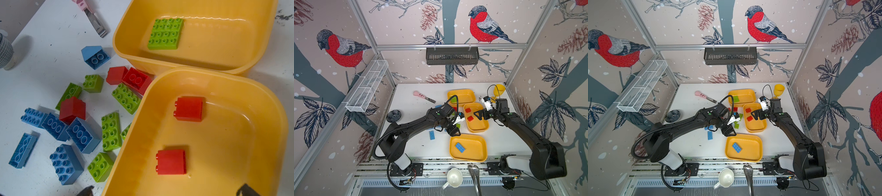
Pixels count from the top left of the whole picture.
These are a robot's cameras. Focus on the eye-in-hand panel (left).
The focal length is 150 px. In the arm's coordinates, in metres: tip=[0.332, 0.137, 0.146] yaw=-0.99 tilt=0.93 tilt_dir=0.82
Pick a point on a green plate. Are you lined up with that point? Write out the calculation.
Green plate: pixel (166, 33)
Where the gripper would land if lowered vertically: (194, 186)
Error right in the picture ≈ -0.035 m
Error up in the picture ≈ 0.264 m
Picture right, in the arm's axes = (cos(yaw), sin(yaw)) = (cos(-0.99), sin(-0.99)) = (0.549, -0.836)
Picture up, in the arm's axes = (-sin(yaw), cos(yaw)) = (0.836, 0.549)
Move = error right * picture right + error up * picture up = -0.035 * (0.549, -0.836) + 0.264 * (0.836, 0.549) = (0.201, 0.174) m
Goal = tip + move = (0.332, 0.137) + (0.201, 0.174) = (0.533, 0.311) m
Distance to move = sqrt(0.201^2 + 0.174^2) = 0.266 m
Lined up (within 0.02 m)? 0.266 >= 0.02, so no
